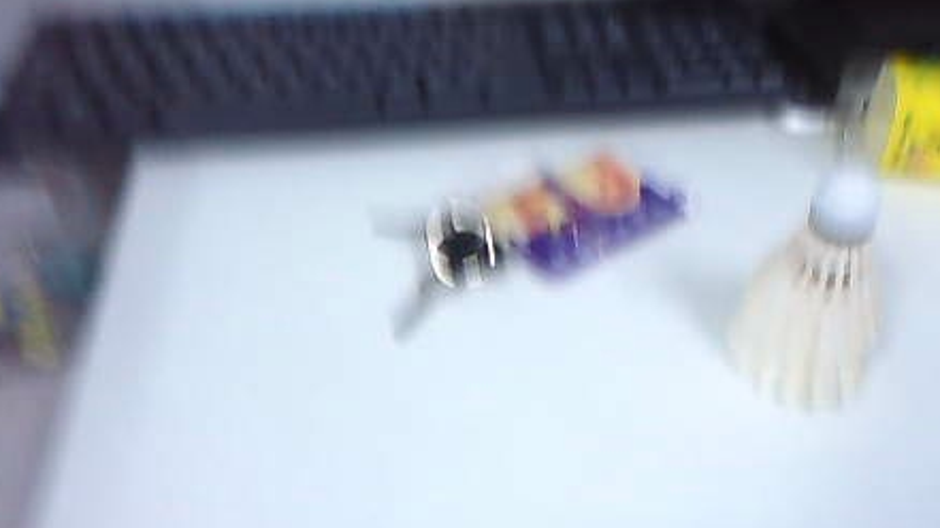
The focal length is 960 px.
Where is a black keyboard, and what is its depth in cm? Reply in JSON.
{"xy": [126, 77], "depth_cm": 53.8}
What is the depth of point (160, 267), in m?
0.46
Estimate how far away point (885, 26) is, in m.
0.62
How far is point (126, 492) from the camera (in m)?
0.37
